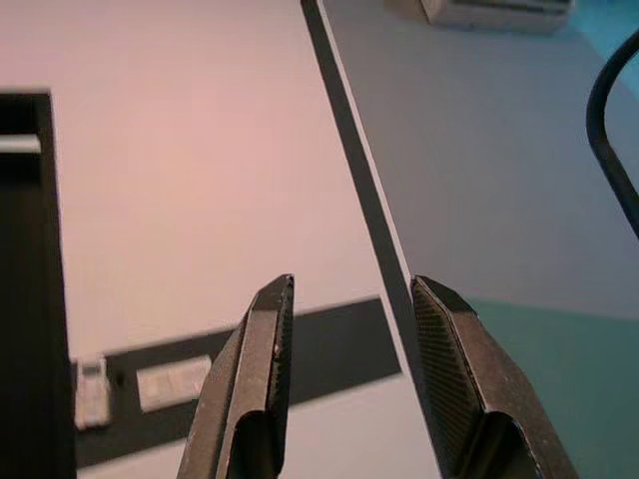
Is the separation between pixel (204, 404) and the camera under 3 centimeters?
Nope.
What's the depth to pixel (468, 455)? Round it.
About 7 centimeters.
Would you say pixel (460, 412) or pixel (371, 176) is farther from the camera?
Pixel (371, 176).
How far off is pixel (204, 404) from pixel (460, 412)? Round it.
About 5 centimeters.
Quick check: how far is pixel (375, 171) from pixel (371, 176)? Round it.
About 2 centimeters.
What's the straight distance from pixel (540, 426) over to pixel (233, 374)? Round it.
About 5 centimeters.
